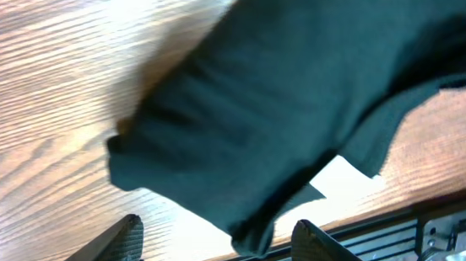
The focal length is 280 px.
> Scanning sideways across the image, starting from which edge, right or left, would the white care tag at <341, 183> turn up later?
Left
> Pushing the dark fabric at <328, 53> from its left side in the image, would it travel toward the middle or the edge of the photo?
The edge
